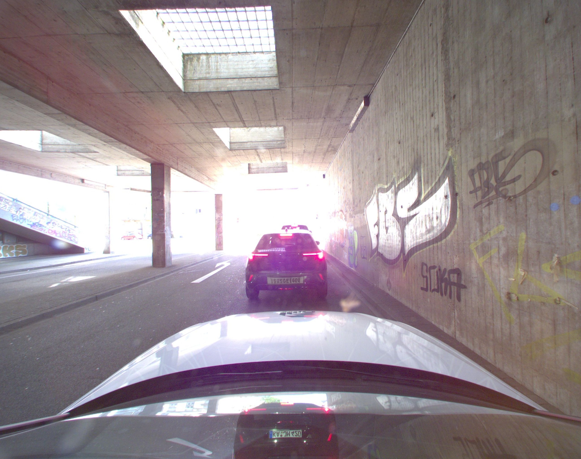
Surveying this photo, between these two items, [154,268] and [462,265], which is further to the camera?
[154,268]

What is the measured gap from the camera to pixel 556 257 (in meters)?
1.70

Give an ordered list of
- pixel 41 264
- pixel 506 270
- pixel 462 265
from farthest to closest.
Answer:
1. pixel 41 264
2. pixel 462 265
3. pixel 506 270

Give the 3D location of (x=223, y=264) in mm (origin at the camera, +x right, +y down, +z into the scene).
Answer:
(-3127, 1576, 9554)

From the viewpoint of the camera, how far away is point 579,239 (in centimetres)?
157

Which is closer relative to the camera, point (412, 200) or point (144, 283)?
point (412, 200)

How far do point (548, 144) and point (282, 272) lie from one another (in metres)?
3.94

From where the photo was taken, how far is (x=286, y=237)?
4.89m

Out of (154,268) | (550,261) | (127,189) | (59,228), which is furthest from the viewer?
(127,189)

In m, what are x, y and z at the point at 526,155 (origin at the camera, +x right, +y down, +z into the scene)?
(2.04, -0.63, 1.91)

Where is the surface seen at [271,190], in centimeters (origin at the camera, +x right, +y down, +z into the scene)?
(-187, -304, 1778)

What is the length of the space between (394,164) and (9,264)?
699 inches

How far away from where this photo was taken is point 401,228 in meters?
4.14

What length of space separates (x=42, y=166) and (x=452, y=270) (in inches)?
678

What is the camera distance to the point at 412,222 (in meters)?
3.77

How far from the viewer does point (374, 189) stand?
216 inches

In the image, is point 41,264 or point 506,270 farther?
point 41,264

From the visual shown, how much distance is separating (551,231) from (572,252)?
7.5 inches

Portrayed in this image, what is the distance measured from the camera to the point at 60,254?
49.3 feet

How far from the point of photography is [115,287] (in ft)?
18.0

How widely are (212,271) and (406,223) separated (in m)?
6.86

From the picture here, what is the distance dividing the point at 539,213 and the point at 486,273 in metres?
0.78

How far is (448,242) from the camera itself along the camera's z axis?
2.88 meters
